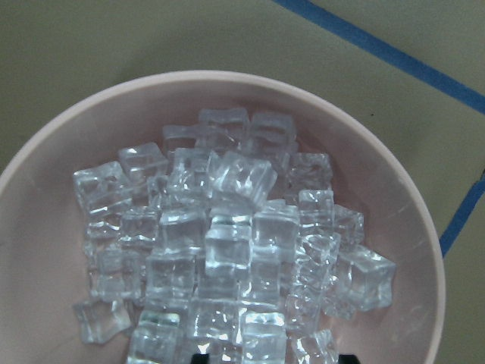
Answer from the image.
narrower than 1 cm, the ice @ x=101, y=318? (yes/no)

no

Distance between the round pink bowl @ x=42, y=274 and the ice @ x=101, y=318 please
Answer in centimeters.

4.3 cm

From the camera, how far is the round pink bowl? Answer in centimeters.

18.4 cm

